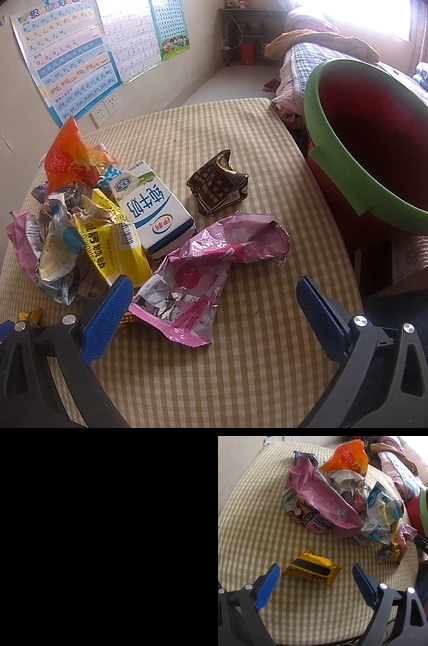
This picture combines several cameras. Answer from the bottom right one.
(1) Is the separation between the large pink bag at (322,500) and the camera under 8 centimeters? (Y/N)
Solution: N
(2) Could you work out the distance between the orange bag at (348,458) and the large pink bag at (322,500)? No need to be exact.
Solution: That's roughly 12 centimeters.
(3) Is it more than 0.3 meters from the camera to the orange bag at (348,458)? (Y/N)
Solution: N
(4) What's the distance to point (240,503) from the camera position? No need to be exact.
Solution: It's 14 centimeters away.
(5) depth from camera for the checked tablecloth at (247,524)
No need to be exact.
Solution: Roughly 14 centimeters.
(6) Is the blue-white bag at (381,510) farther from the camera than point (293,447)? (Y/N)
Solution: N
